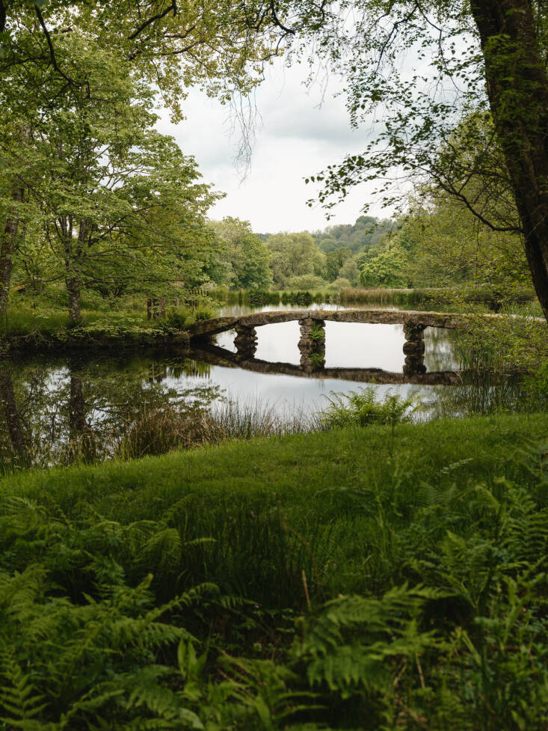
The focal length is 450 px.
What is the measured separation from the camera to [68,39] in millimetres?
14016

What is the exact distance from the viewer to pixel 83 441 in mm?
8484

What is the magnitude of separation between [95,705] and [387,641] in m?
1.07

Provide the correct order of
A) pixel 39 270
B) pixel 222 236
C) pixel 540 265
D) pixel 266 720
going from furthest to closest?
pixel 222 236 → pixel 39 270 → pixel 540 265 → pixel 266 720

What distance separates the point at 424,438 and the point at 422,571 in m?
3.31

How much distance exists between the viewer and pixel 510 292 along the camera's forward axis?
9.34 metres

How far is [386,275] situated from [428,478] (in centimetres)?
6238

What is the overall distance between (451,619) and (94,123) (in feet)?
55.4

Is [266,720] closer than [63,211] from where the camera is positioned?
Yes

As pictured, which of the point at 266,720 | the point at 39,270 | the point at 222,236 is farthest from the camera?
the point at 222,236

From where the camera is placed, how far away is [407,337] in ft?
64.7

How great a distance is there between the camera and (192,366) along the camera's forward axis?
18.2 metres

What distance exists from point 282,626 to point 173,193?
16.6 m

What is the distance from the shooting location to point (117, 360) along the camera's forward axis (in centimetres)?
1802

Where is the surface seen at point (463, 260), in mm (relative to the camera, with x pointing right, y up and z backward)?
(4922, 2732, -11719)

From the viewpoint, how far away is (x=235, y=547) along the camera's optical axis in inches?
105

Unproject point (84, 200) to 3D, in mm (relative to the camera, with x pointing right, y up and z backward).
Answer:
(-6175, 5348, -14703)

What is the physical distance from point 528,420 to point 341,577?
4831 mm

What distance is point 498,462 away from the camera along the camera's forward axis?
4.08m

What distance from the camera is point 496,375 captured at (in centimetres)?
1300

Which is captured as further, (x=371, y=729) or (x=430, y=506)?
(x=430, y=506)

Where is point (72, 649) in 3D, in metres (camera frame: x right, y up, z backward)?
(-0.71, -1.00, -1.60)

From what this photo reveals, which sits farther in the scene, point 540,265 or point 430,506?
point 540,265
